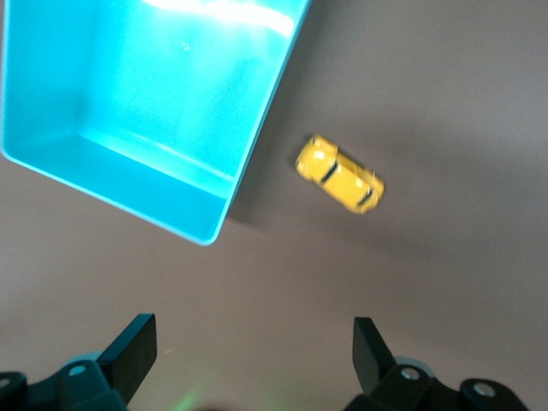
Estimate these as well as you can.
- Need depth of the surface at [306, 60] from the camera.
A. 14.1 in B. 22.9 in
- A.
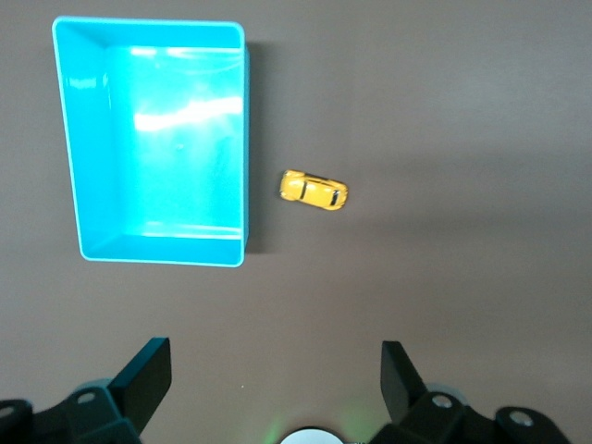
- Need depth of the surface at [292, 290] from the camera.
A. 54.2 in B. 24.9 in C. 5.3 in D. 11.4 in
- B.
